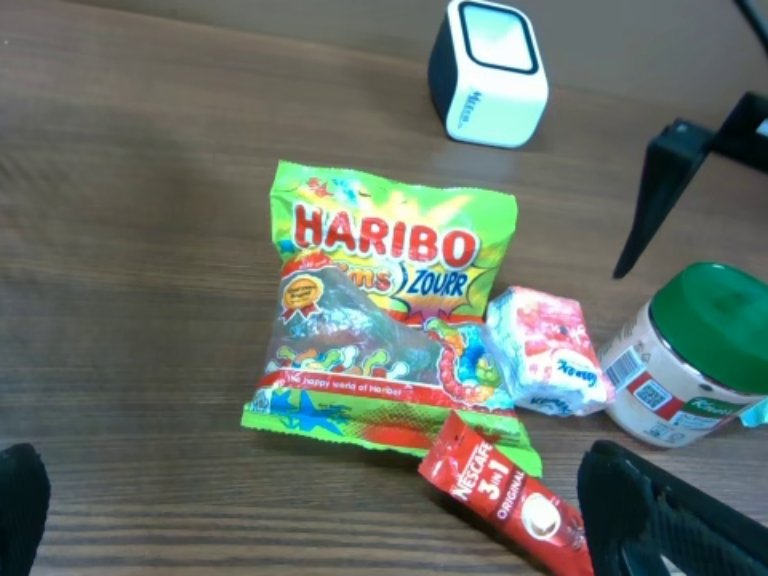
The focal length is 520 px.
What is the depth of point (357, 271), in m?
0.29
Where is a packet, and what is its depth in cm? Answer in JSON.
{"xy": [466, 466], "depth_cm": 22.7}
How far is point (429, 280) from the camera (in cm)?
29.3
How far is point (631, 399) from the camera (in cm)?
27.3
